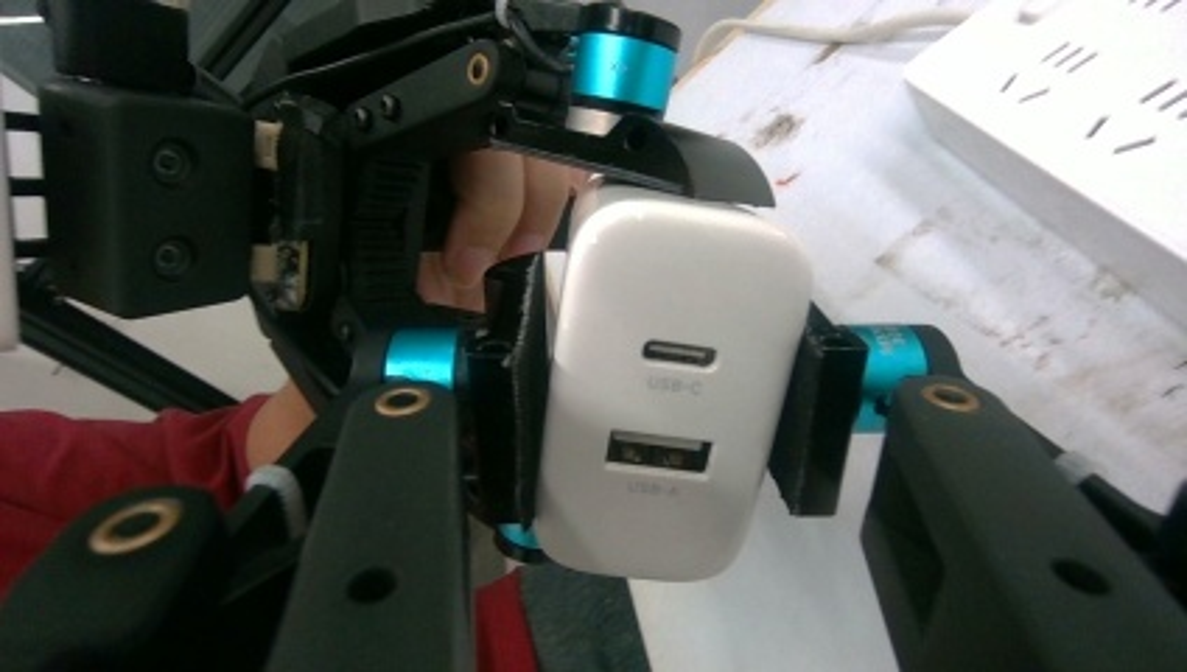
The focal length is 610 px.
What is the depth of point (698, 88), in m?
0.474
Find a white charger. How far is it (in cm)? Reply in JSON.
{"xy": [687, 287], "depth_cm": 8.2}
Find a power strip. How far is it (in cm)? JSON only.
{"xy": [1048, 88], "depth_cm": 18.3}
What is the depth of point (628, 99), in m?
0.098
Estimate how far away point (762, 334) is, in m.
0.083
